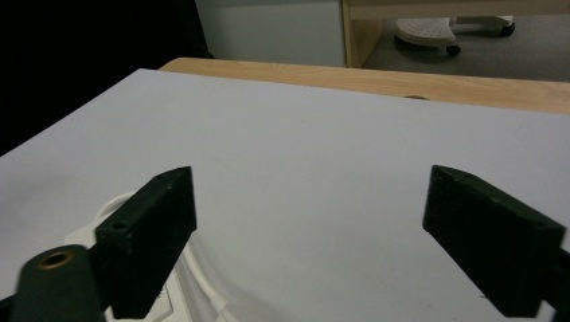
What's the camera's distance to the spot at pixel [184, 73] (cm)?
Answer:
Its depth is about 60.3 cm.
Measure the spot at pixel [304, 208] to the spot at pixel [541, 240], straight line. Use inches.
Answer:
About 8.3 in.
